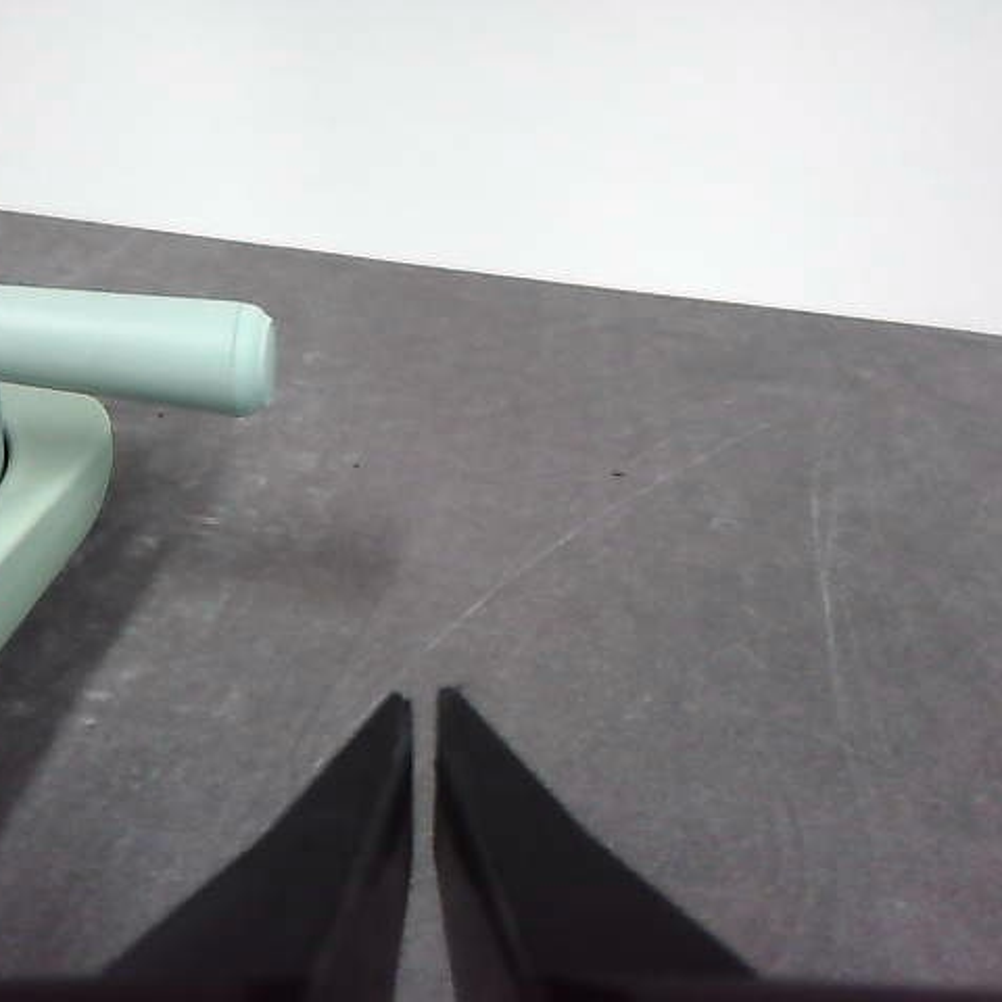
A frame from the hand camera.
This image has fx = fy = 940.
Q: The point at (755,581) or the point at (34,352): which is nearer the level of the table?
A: The point at (755,581).
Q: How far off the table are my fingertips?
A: 0.130 m.
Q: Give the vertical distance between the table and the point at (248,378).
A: 0.110 m.
